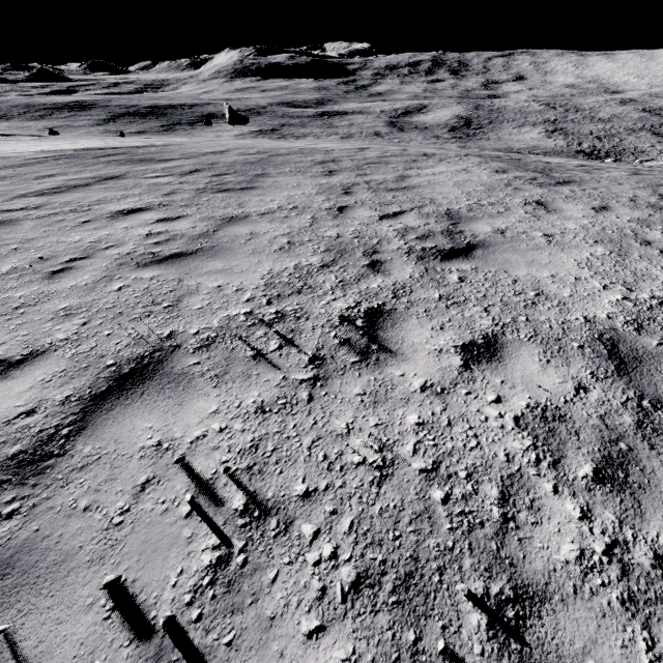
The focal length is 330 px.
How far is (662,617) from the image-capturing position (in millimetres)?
1425

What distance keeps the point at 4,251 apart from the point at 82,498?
5090 mm

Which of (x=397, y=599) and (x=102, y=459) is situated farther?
(x=102, y=459)

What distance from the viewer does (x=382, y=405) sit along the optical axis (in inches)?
95.6

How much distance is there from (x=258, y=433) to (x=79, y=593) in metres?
1.10

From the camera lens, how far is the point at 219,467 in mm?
2029

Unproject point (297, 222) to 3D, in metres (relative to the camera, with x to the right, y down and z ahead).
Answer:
(-0.61, -1.98, 6.01)

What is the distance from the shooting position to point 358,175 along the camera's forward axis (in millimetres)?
9602

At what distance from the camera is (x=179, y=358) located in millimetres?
2891

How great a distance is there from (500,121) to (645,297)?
3819 inches

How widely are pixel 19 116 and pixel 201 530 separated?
108 metres

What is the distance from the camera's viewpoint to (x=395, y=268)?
439 centimetres

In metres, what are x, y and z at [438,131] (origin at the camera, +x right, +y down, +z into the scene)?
(23.43, -43.80, 72.44)

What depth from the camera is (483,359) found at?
9.32 ft

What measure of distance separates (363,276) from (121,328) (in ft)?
8.95

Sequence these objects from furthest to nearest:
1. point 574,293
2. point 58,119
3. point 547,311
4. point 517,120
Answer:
point 517,120 → point 58,119 → point 574,293 → point 547,311

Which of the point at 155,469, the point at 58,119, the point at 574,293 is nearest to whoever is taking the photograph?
the point at 155,469

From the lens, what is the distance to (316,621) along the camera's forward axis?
1.43 m

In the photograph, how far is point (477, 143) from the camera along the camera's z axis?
199ft

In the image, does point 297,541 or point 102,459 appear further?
point 102,459

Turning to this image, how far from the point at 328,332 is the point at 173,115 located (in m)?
98.3

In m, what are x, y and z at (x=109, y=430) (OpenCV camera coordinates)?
(-1.52, 0.68, 2.27)

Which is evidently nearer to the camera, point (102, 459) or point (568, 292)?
point (102, 459)
